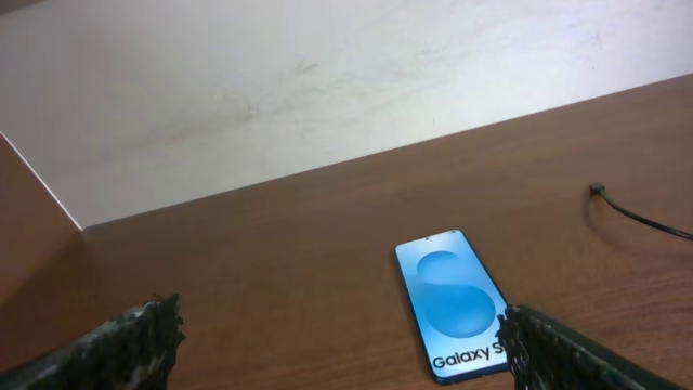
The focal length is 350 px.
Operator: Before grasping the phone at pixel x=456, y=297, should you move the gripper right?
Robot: yes
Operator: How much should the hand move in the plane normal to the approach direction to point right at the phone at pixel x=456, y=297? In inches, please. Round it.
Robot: right 4 in and down 5 in
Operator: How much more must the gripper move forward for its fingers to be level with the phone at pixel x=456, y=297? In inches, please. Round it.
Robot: 6 in
